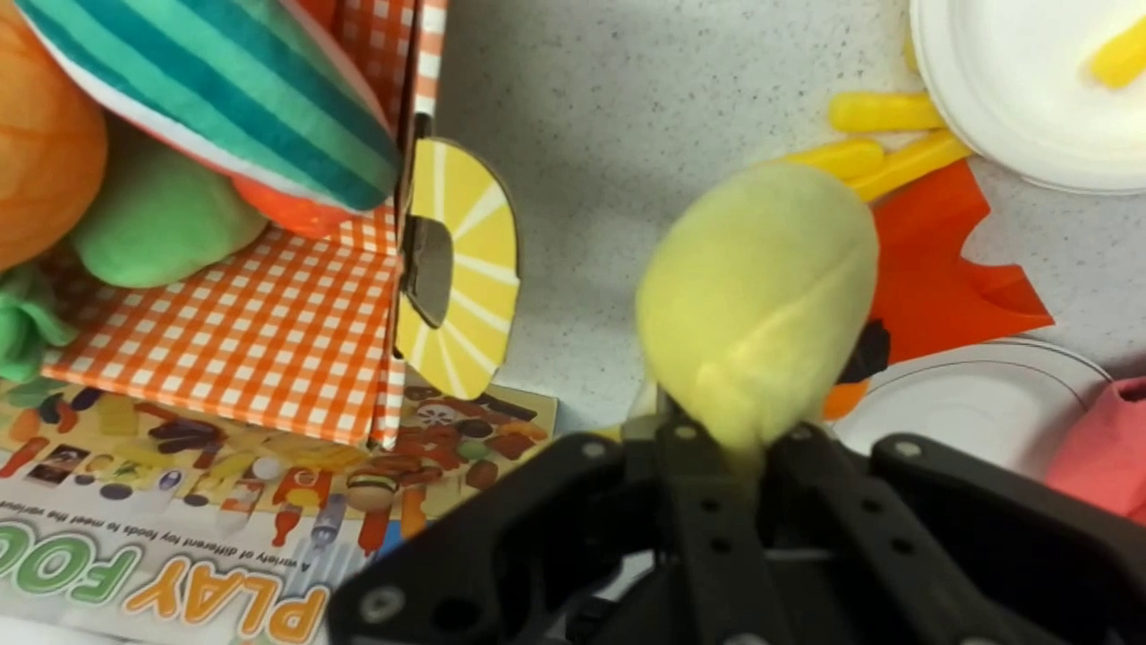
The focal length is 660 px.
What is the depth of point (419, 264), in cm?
20.0
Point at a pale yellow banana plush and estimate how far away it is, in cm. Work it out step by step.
Location: (757, 285)
Endpoints: (667, 392), (868, 207)
Apparent size = √((868 − 667)² + (392 − 207)²) = 273 px
Real size ≈ 5.8 cm
Depth = focal length × real size ÷ apparent size = 660 × 5.8 ÷ 273 = 14.0 cm
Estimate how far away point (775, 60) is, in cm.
24.5
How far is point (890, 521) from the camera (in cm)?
9.4
